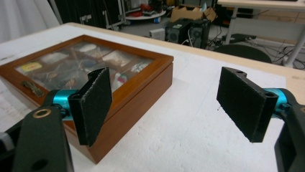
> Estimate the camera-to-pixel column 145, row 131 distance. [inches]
Roughly 9.1 inches.
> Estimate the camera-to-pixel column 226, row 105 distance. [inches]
Roughly 4.1 inches.
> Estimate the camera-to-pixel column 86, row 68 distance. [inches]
Roughly 10.9 inches.
